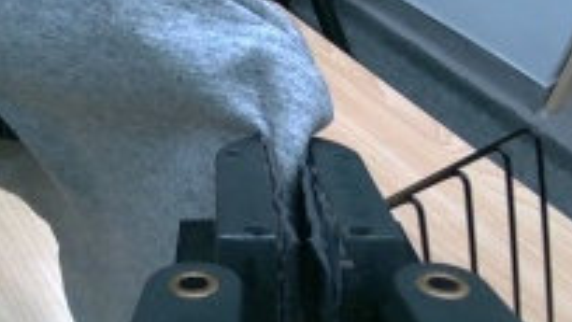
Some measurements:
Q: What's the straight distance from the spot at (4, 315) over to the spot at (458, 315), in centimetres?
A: Looks like 41 centimetres.
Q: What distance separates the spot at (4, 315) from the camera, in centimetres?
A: Roughly 41 centimetres from the viewpoint.
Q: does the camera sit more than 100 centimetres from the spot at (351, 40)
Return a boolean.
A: true
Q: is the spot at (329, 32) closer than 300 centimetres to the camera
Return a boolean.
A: true
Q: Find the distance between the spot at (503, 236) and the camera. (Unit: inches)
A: 20 inches or so.
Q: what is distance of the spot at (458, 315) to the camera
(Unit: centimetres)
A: Around 7 centimetres.
